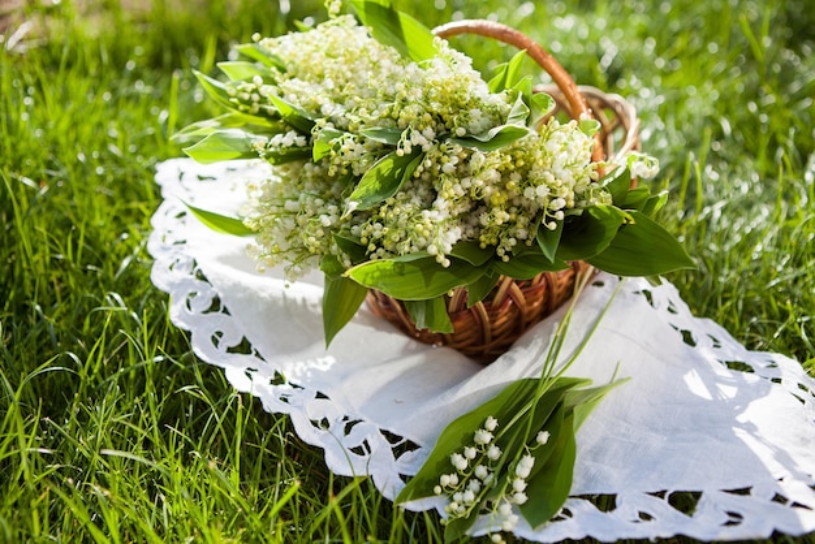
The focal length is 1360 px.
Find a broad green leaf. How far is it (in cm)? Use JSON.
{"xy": [477, 419], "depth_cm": 105.5}
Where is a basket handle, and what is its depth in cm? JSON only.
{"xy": [537, 56], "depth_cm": 112.0}
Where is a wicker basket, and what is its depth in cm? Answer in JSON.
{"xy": [547, 286], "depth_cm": 114.6}
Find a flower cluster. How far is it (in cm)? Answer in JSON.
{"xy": [418, 128], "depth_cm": 103.8}
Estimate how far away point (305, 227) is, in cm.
107.2
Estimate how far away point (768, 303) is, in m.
1.261
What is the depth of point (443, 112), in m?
1.039
